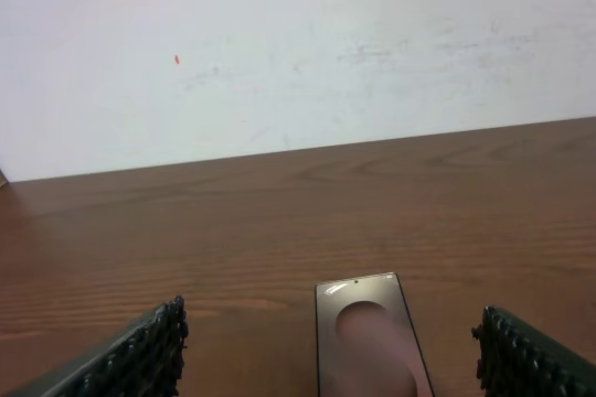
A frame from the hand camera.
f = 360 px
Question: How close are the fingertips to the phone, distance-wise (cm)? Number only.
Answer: 18.9

